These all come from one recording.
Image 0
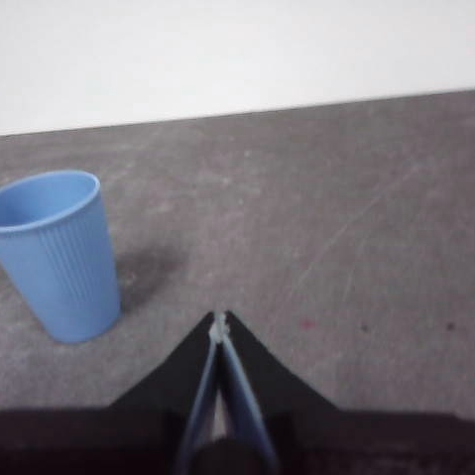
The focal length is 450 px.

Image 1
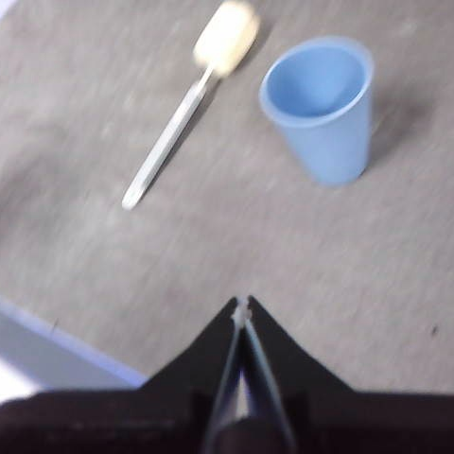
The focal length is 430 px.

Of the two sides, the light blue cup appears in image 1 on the right.
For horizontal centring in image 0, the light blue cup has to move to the right.
